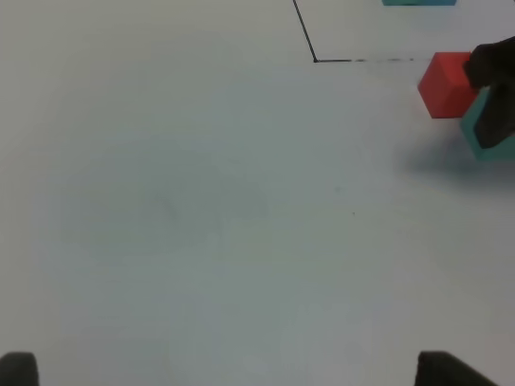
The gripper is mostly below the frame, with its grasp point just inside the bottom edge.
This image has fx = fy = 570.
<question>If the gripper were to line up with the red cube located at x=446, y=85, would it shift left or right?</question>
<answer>Right</answer>
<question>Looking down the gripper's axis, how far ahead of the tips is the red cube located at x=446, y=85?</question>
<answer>38.6 centimeters</answer>
